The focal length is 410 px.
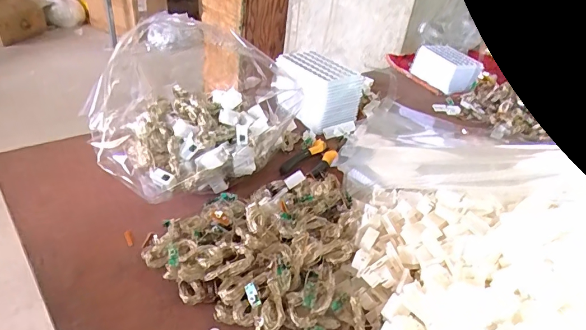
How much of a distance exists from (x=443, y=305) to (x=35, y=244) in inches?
16.01

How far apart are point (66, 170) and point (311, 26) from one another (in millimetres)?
931

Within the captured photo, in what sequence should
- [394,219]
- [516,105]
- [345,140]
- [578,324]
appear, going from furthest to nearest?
[516,105], [345,140], [394,219], [578,324]

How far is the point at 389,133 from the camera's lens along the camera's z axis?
72.6 cm

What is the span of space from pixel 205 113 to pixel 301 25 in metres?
0.871

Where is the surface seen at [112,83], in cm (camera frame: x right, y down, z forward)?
(-20.8, -9.3, 47.4)

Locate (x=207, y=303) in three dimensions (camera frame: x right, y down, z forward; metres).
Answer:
(-0.083, 0.134, 0.396)

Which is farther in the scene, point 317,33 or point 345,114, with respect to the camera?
point 317,33

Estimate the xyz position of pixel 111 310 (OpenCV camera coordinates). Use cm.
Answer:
(-16.7, 13.3, 37.7)

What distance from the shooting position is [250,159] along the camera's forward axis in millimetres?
522

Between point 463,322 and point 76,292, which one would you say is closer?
point 463,322

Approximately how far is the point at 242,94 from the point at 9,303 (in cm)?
100.8

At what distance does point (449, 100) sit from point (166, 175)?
639 mm

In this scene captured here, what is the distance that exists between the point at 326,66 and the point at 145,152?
359 mm

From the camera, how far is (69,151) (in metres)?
0.571

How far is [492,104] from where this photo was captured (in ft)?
2.864

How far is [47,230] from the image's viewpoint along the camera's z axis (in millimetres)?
444

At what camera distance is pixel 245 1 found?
1.260 metres

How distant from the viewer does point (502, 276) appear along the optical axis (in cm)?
37.4

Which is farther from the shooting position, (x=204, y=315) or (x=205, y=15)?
(x=205, y=15)

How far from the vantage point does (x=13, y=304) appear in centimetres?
110.3

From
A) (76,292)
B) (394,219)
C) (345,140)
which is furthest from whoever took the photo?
(345,140)

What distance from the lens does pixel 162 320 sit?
14.90 inches
